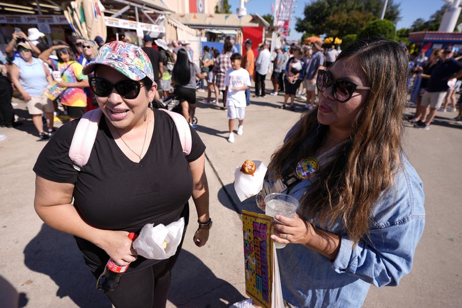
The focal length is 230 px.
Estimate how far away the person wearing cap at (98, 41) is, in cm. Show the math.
Opposite edges: (96, 35), (102, 46)
Actual size ~ 28.2 cm
Size in the image = sqrt((102 - 96)**2 + (46 - 35)**2) = 13 px
Distance from the camera = focal length * actual size / size in the image = 230 * 28.2 / 13 = 498.9 cm
